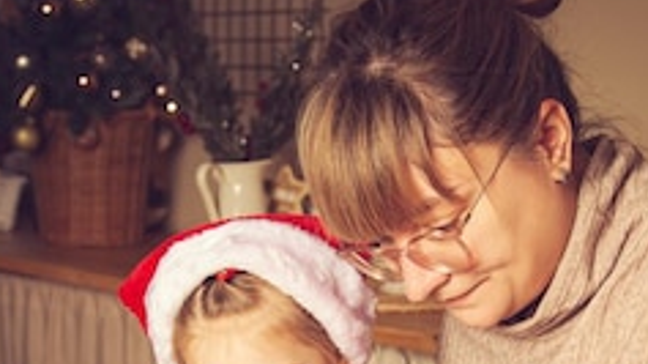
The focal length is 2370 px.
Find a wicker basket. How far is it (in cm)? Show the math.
Pixel: (94, 182)
Edges: (58, 242), (138, 110)
Apparent size = √((138 − 58)² + (242 − 110)²) = 154 px
Real size ≈ 25.9 cm
Distance from the camera = focal length × real size / apparent size = 2370 × 25.9 / 154 = 398.6 cm
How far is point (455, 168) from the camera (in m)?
1.83
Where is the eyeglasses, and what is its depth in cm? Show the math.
Pixel: (425, 244)
Edges: (367, 277), (512, 149)
Apparent size = √((512 − 367)² + (277 − 149)²) = 193 px
Real size ≈ 15.2 cm
Distance from the camera = focal length × real size / apparent size = 2370 × 15.2 / 193 = 186.7 cm
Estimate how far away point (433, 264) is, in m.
1.86
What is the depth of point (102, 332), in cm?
371.7
